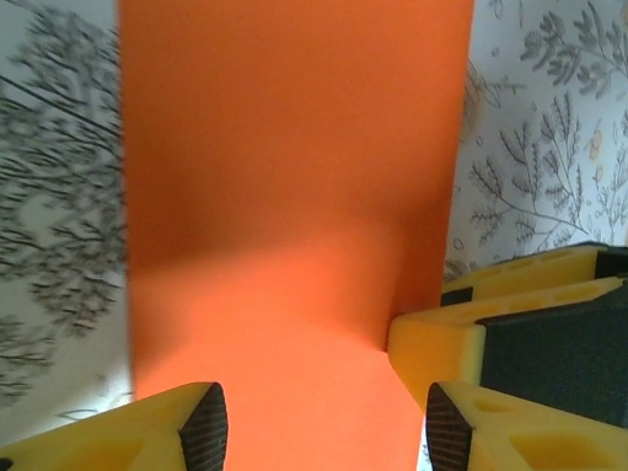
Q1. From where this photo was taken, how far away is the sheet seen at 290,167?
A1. 11.6 centimeters

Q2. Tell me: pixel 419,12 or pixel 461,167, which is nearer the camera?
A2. pixel 419,12

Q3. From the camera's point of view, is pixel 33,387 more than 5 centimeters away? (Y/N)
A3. Y

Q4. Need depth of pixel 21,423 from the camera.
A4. 9.1 centimeters

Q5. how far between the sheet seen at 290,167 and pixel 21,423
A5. 7.6 centimeters

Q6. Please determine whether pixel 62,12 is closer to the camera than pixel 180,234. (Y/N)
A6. Y

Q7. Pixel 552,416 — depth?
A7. 7.3 centimeters

